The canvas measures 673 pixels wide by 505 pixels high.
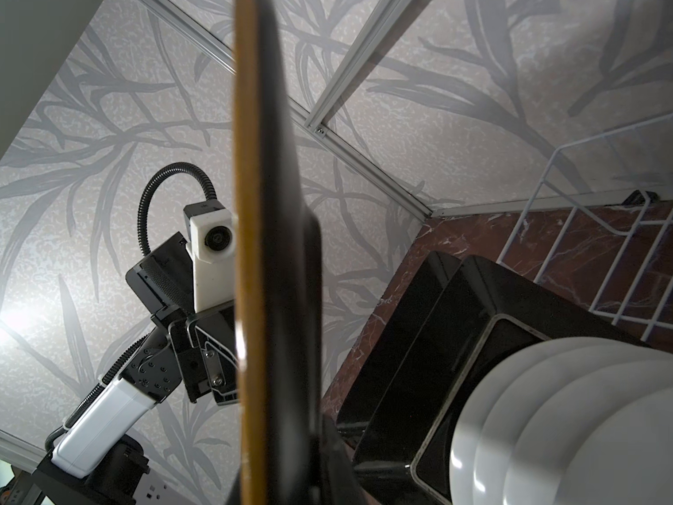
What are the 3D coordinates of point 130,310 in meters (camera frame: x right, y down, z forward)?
(-0.520, 0.138, 0.681)

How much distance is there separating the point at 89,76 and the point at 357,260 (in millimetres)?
790

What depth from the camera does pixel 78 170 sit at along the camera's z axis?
625mm

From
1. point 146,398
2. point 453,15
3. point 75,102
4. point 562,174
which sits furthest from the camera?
point 75,102

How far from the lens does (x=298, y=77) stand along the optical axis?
0.659 m

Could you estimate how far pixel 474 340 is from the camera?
261 millimetres

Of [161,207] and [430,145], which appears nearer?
[430,145]

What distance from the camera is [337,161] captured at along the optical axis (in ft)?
2.701

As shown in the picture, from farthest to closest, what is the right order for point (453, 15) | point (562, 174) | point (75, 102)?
point (75, 102)
point (562, 174)
point (453, 15)

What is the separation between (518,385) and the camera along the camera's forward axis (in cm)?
23.1

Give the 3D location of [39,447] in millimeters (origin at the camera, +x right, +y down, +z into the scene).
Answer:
(-741, 458, 634)

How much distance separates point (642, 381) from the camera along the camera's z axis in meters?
0.203

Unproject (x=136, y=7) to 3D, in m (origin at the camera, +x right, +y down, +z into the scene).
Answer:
(-0.472, -0.542, 0.645)

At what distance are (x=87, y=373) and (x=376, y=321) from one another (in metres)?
0.736

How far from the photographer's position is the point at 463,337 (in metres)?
0.264

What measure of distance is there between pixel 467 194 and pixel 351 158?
0.286m

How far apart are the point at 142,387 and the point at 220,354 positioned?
0.553 ft

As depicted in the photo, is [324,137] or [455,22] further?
[324,137]

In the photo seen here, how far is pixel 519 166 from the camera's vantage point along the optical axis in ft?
1.831

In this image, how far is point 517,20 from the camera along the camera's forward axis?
365 millimetres

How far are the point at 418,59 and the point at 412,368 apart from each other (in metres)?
0.417

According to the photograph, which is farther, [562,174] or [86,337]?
[86,337]

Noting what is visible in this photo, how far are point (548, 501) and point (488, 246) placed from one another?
0.477 meters
